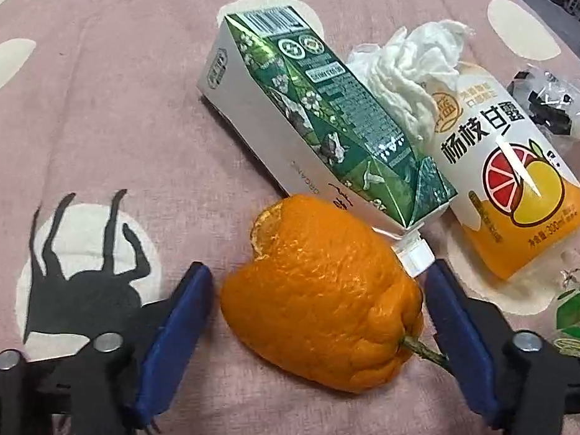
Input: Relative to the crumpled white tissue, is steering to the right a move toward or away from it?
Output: toward
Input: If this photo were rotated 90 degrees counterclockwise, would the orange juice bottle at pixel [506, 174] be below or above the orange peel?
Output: above
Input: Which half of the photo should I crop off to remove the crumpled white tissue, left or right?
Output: right
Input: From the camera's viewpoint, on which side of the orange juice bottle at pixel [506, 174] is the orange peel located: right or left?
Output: left
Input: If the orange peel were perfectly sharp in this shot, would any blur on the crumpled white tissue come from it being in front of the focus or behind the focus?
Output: behind the focus
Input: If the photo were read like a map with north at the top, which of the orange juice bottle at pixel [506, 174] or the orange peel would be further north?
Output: the orange juice bottle
